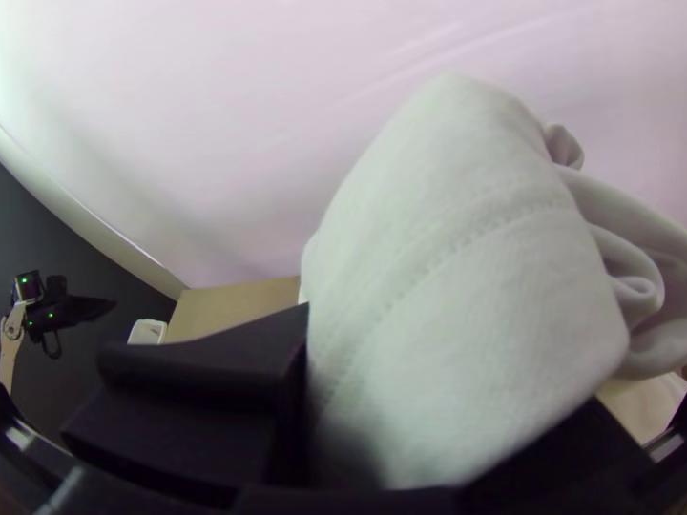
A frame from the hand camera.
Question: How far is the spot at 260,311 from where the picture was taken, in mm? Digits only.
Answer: 692

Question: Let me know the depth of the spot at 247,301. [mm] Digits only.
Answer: 742

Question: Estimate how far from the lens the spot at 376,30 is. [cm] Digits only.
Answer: 33.7

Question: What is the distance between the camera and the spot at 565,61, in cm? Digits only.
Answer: 29.2

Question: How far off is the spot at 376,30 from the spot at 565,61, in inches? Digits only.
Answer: 10.0

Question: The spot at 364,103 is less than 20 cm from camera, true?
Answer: no

